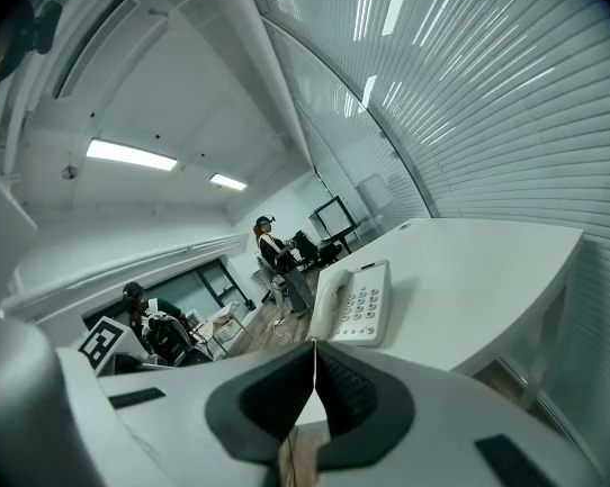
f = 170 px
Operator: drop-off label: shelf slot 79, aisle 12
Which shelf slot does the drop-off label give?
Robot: The label gives shelf slot 79.
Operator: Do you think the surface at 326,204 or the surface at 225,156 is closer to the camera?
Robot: surface at 326,204
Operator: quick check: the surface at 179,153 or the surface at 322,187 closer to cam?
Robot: surface at 179,153
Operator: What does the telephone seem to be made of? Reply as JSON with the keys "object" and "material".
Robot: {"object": "telephone", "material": "plastic"}
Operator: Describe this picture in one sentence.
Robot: A gripper camera looks across a white table with a corded-style push-button telephone on it, in an office-like room where two people wearing headgear are seated near white walls and window blinds.
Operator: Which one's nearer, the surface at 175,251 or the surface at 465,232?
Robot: surface at 465,232
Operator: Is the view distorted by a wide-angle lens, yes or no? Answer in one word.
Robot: Yes
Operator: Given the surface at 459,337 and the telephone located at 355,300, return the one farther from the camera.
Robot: telephone located at 355,300
